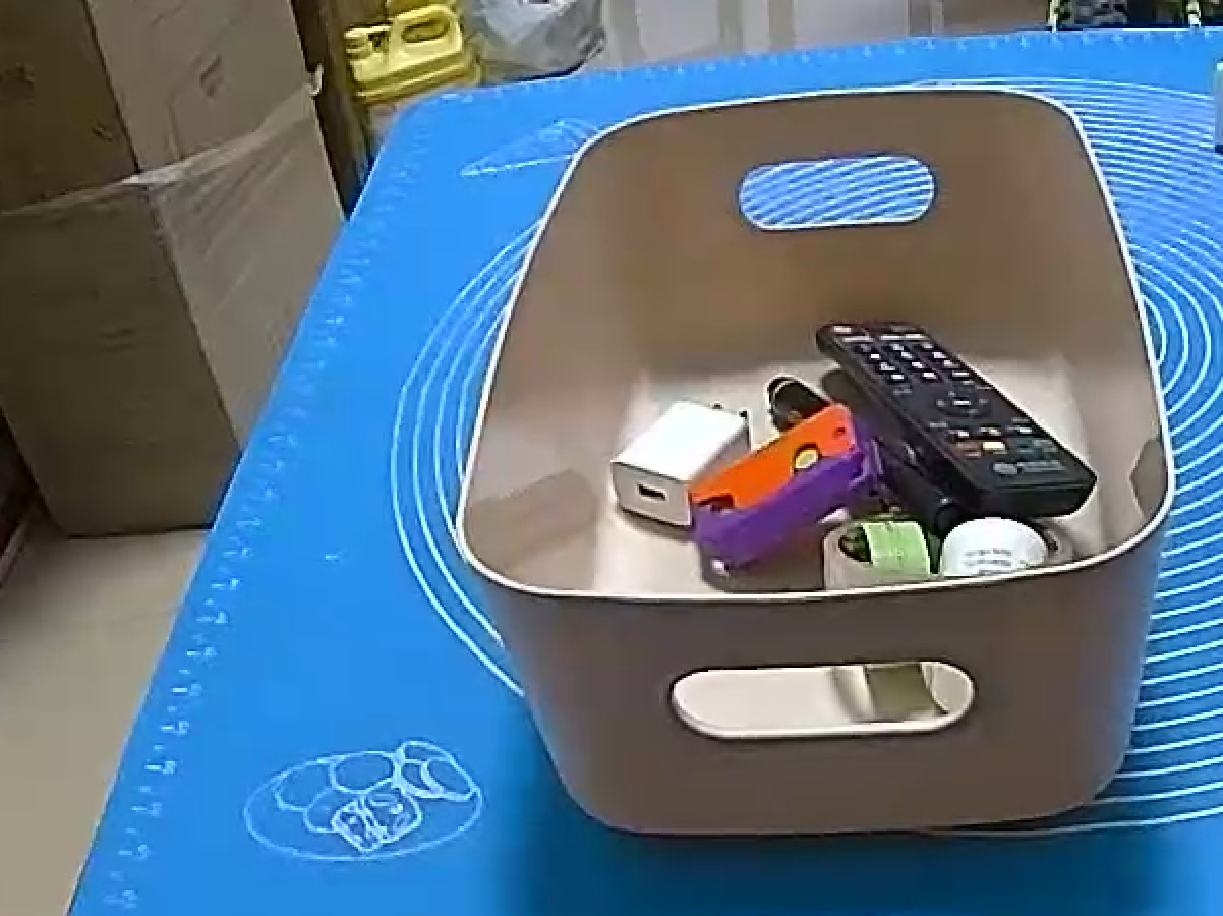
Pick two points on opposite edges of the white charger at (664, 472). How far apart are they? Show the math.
Actual span ≈ 5.5 cm
Endpoints: (633, 515), (714, 406)
Span in pixels = √((714 - 633)² + (515 - 406)²) = 136 px
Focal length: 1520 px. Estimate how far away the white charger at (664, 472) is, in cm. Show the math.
Distance from the camera = focal length × actual span / span in pixels = 1520 × 5.5 / 136 = 61.5 cm
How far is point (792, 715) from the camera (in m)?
0.45
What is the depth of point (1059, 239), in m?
0.60
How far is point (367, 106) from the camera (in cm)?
166.7
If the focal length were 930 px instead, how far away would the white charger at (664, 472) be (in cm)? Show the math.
Distance from the camera = focal length × actual span / span in pixels = 930 × 5.5 / 136 = 37.6 cm
